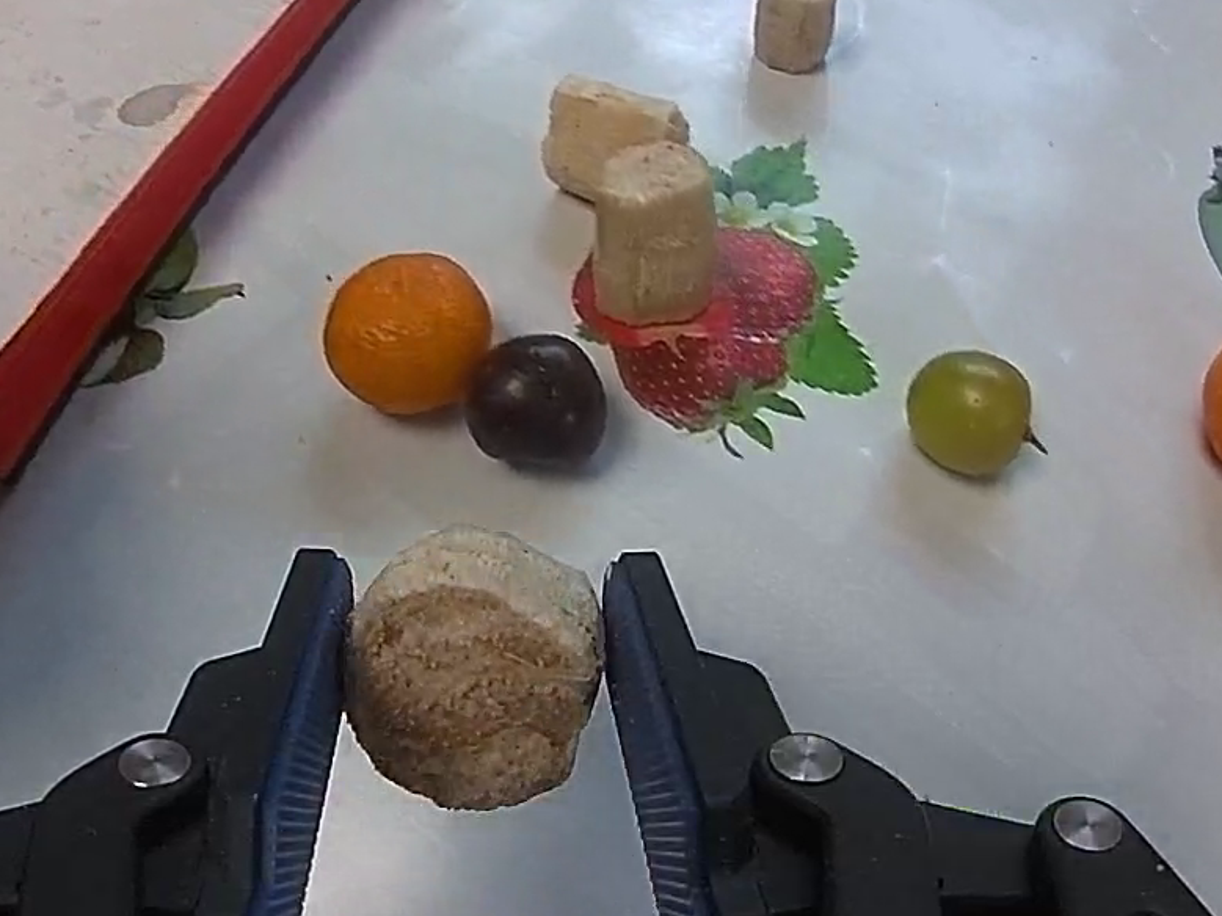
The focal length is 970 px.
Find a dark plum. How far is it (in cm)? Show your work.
Pixel: (537, 400)
Endpoints: (466, 403), (609, 403)
Size in pixels = 609 - 466 = 143 px
Actual size ≈ 2.8 cm
Depth = focal length * actual size / size in pixels = 970 * 2.8 / 143 = 19.0 cm
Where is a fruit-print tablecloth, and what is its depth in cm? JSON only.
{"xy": [996, 632], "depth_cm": 16.7}
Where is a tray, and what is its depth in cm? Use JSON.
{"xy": [118, 36], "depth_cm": 31.4}
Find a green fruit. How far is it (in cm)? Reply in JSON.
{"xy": [968, 408], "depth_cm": 17.8}
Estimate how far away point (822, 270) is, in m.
0.23
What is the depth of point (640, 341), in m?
0.22
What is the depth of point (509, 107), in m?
0.27
